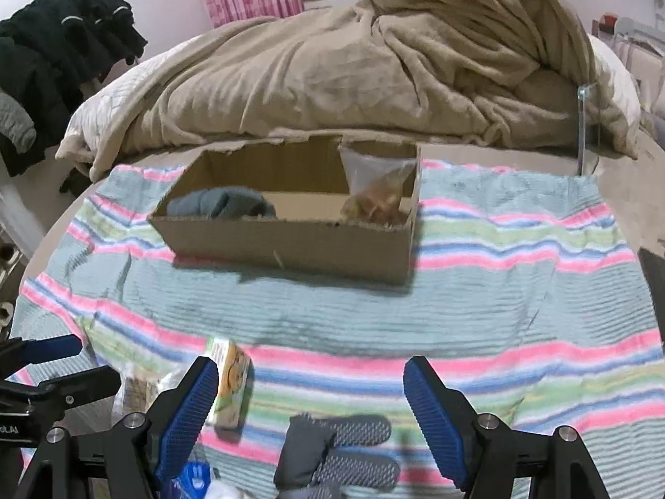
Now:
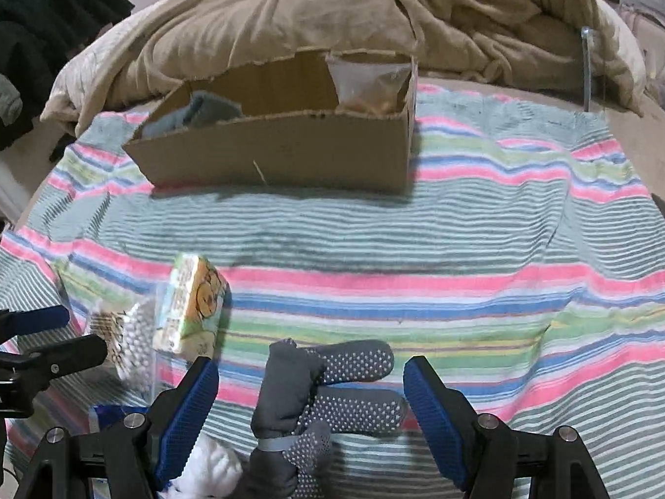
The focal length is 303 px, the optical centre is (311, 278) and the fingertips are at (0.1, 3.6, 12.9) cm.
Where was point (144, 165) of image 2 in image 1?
[168, 237]
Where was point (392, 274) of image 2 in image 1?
[392, 358]
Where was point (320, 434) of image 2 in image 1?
[331, 487]
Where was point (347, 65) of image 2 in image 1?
[358, 157]
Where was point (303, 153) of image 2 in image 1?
[318, 250]
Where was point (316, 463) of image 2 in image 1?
out of view
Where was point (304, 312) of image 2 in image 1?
[317, 388]
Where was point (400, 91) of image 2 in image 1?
[405, 182]
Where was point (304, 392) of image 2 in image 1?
[317, 454]
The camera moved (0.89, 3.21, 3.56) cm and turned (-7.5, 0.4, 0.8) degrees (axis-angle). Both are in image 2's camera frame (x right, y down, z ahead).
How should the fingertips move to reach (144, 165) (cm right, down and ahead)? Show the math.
In image 1: (168, 237)
Lens distortion: too large to triangulate
Depth: about 24.7 cm
Right of the camera: about -16.1 cm
Down from the camera: about -11.0 cm
Offset = (right, down, depth) - fingertips = (-16.1, -11.0, 24.7) - (0.1, 3.6, 12.9) = (-16.2, -14.6, 11.8) cm
Would the fingertips close on that exact spot? no
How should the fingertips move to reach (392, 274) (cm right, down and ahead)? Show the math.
In image 1: (392, 358)
Lens distortion: too large to triangulate
Depth: about 18.1 cm
Right of the camera: about 5.0 cm
Down from the camera: about -0.3 cm
Offset = (right, down, depth) - fingertips = (5.0, -0.3, 18.1) - (0.1, 3.6, 12.9) = (4.9, -3.9, 5.2) cm
Would the fingertips close on that exact spot? no
